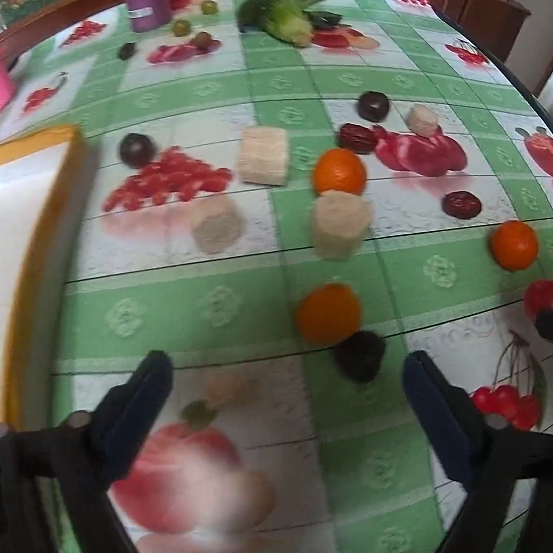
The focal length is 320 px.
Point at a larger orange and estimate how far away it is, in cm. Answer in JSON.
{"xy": [338, 170], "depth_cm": 17.5}
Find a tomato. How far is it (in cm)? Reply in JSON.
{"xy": [544, 293], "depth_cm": 12.7}
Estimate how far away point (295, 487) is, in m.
0.131
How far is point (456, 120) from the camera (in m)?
0.246
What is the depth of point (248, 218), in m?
0.193
